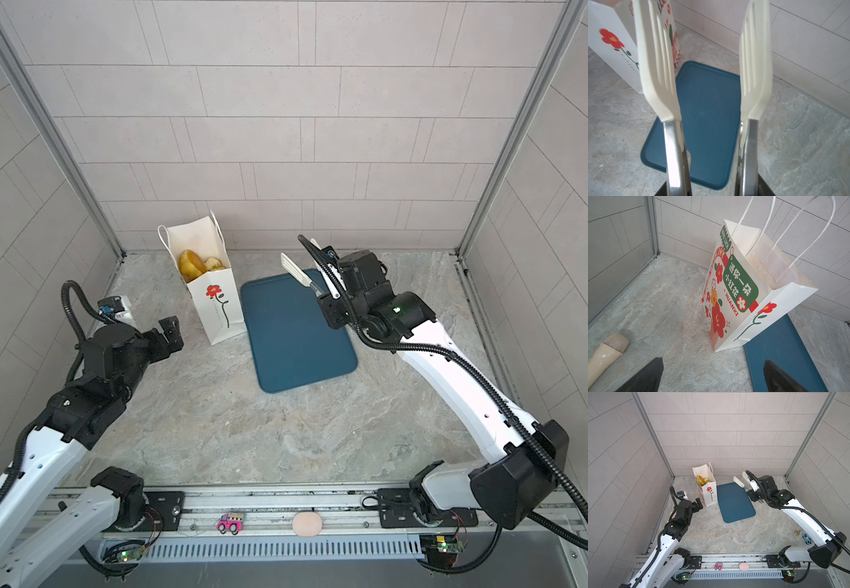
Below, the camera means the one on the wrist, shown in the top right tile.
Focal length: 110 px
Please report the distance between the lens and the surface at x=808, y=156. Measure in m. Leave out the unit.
0.381
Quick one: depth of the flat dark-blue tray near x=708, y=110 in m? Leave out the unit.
0.386
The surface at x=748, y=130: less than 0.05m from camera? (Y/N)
N
